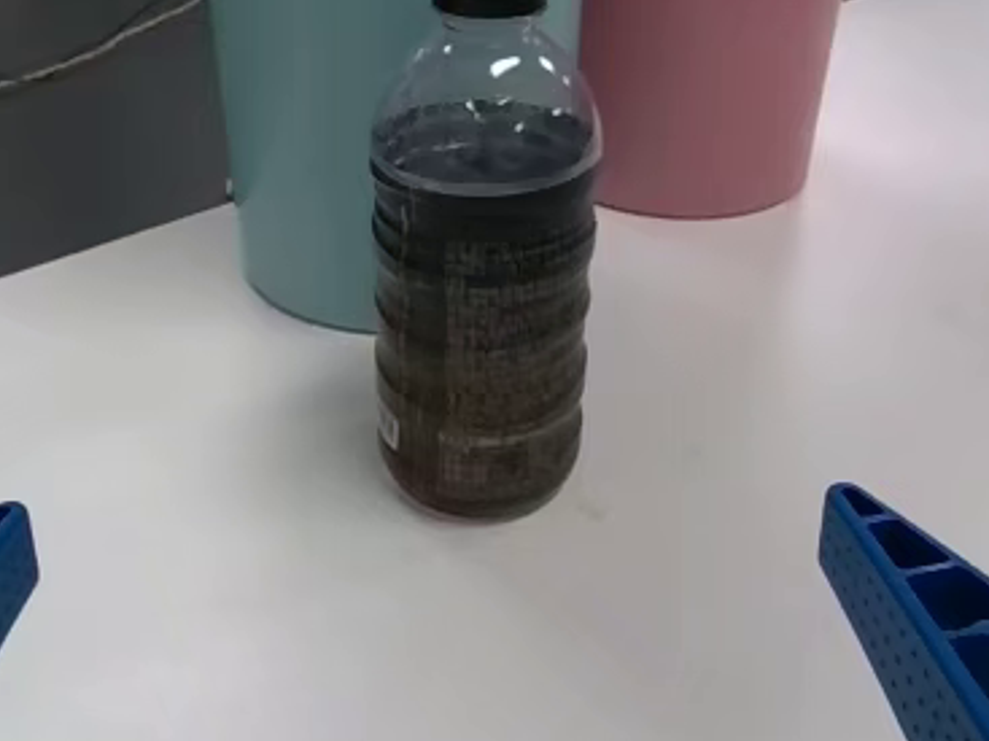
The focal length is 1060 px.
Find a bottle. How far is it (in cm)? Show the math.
Location: (483, 222)
Edges: (373, 219), (594, 219)
Size in the image = 594 - 373 = 221 px
Physical size: about 6.5 cm
Depth = focal length * physical size / size in the image = 1060 * 6.5 / 221 = 31.2 cm
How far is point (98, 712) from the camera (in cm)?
27.8
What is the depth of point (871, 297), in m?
0.46
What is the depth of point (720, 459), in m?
0.36
